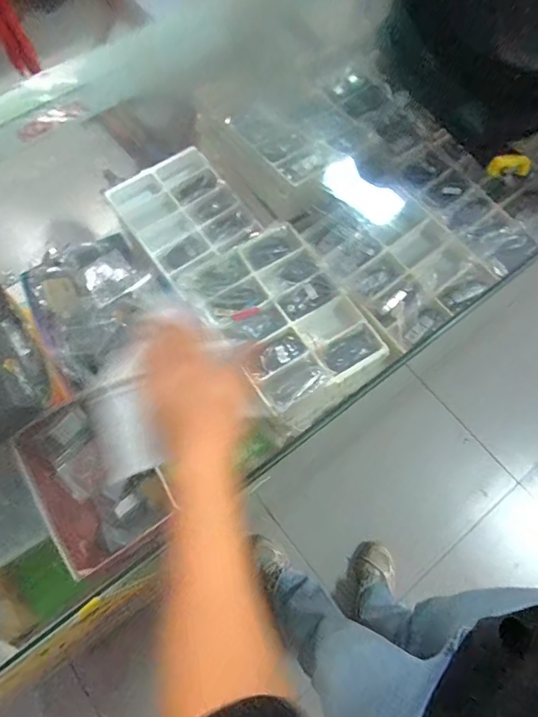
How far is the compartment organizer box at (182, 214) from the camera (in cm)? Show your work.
Opposite edges: (130, 242), (230, 186)
Physical span ≈ 18.4 cm
Span in pixels = √((230 − 130)² + (242 − 186)²) = 115 px
Focal length ≈ 440 px
Distance from the camera = focal length × physical span / span in pixels = 440 × 18.4 / 115 = 70.4 cm
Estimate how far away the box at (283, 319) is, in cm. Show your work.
Opposite edges: (218, 254), (332, 404)
Physical span ≈ 25.2 cm
Span in pixels = √((332 − 218)² + (404 − 254)²) = 188 px
Distance from the camera = focal length × physical span / span in pixels = 440 × 25.2 / 188 = 59.0 cm
